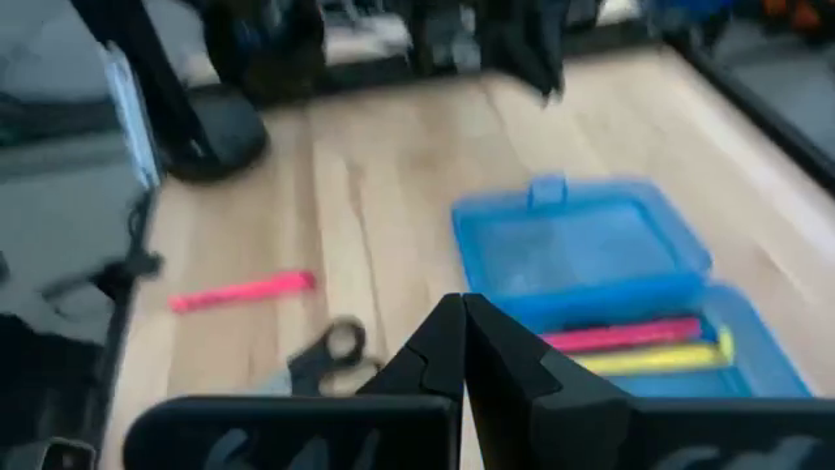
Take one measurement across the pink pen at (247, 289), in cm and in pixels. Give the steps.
Real span ≈ 13.0 cm
Edges: (170, 305), (313, 277)
Apparent span = √((313 − 170)² + (305 − 277)²) = 146 px
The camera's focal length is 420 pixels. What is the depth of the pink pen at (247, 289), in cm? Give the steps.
Depth = focal length × real span / apparent span = 420 × 13.0 / 146 = 37.4 cm
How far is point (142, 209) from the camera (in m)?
0.445
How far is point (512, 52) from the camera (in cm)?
35.5
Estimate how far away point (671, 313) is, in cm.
35.6
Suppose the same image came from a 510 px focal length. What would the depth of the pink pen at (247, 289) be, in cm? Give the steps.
Depth = focal length × real span / apparent span = 510 × 13.0 / 146 = 45.4 cm
